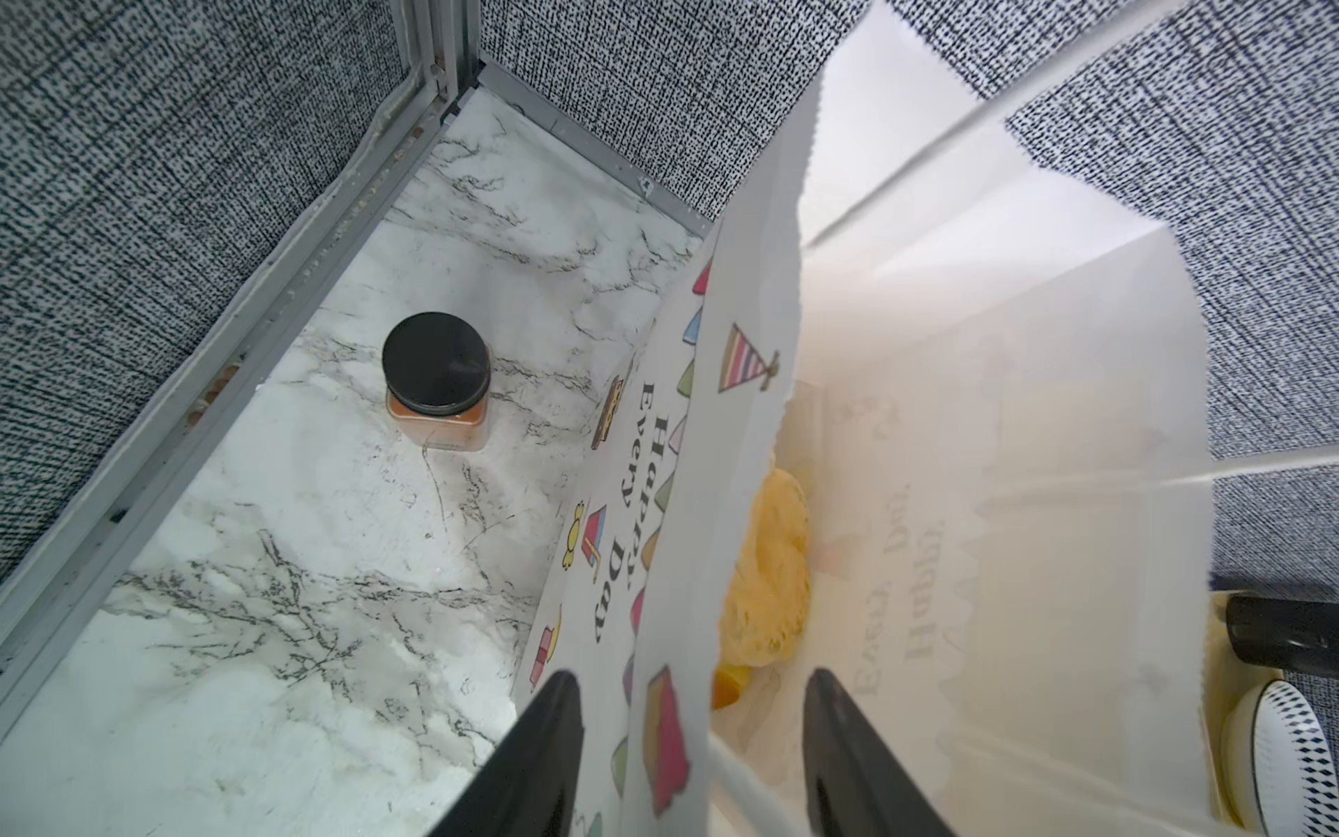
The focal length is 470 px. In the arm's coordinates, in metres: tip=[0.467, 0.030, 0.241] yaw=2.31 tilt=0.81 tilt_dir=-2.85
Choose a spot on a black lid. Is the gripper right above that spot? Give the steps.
Black lid: pixel (437, 378)
Spot straight below the gripper: (561, 610)
Gap right in the picture ≈ -0.059 m
Gap up in the picture ≈ 0.094 m
Picture right, in the arm's axes = (cos(yaw), sin(yaw)) = (cos(2.31), sin(2.31)) = (-0.674, 0.739)
Picture up, in the arm's axes = (-sin(yaw), cos(yaw)) = (-0.739, -0.674)
Move = gap right × picture right + gap up × picture up = -0.059 × (-0.674, 0.739) + 0.094 × (-0.739, -0.674) = (-0.030, -0.107) m
New position = tip + move = (0.467, 0.030) + (-0.030, -0.107) = (0.437, -0.077) m
Distance to move = √((-0.030)² + (-0.107)²) = 0.111 m
Lined up (within 0.02 m)? 0.111 ≥ 0.02, so no
